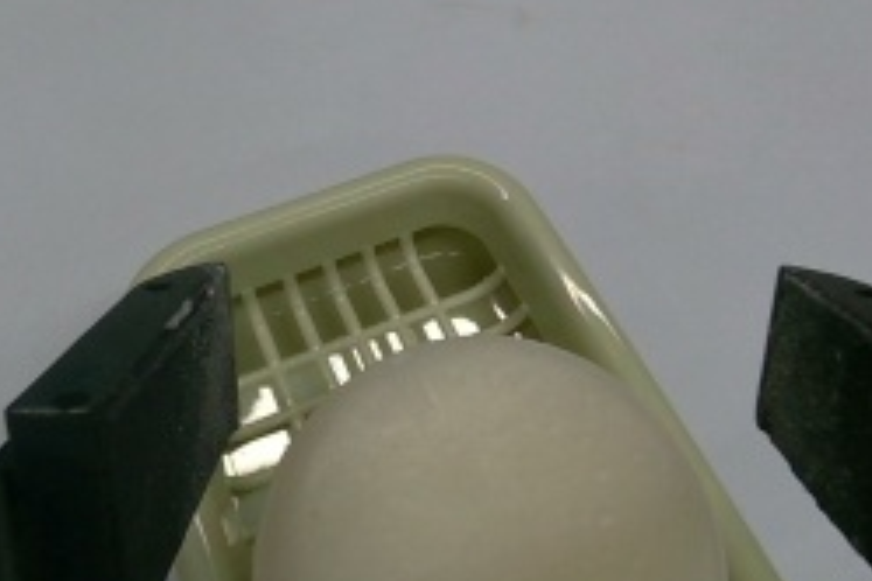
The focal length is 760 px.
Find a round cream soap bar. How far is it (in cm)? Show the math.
Pixel: (488, 551)
Edge pixels: (267, 514), (709, 514)
Size in the image = 709 - 267 = 442 px
Actual size ≈ 6.1 cm
Distance = focal length · actual size / size in the image = 760 · 6.1 / 442 = 10.5 cm
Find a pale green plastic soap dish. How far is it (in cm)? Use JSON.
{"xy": [414, 257], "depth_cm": 16.1}
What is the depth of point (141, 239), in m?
0.182
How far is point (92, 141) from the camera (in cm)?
19.7
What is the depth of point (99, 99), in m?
0.205
